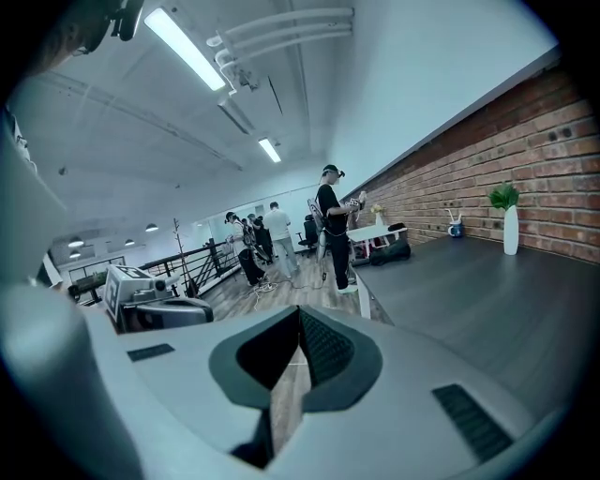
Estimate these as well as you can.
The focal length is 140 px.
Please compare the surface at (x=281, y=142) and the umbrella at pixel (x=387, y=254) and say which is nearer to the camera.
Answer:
The umbrella at pixel (x=387, y=254).
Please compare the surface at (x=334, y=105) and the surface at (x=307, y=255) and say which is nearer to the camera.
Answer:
The surface at (x=334, y=105).
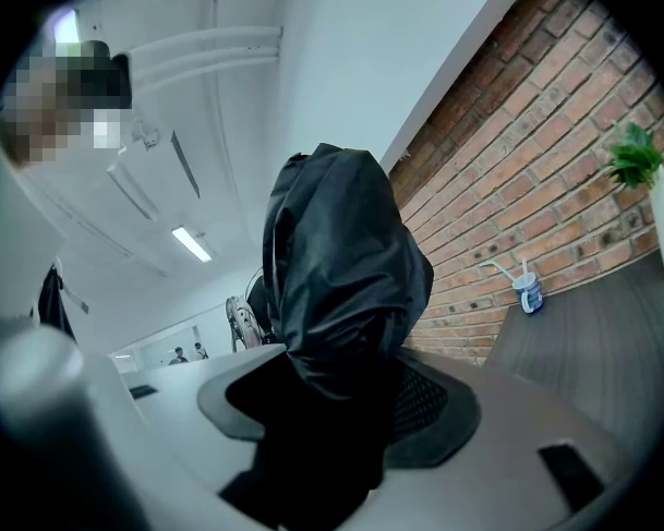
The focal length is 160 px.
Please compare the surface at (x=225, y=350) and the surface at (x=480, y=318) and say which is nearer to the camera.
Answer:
The surface at (x=480, y=318).
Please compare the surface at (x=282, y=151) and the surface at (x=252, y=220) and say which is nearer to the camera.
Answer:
The surface at (x=282, y=151).
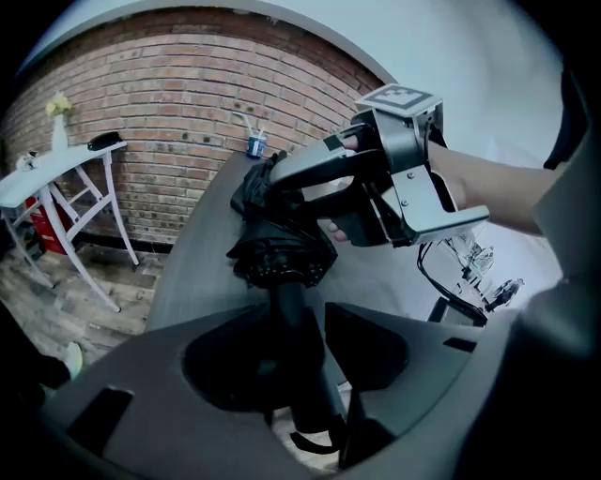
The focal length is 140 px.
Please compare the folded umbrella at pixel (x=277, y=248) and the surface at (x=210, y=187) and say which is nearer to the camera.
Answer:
The folded umbrella at pixel (x=277, y=248).
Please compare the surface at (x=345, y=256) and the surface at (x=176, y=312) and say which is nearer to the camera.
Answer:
The surface at (x=176, y=312).
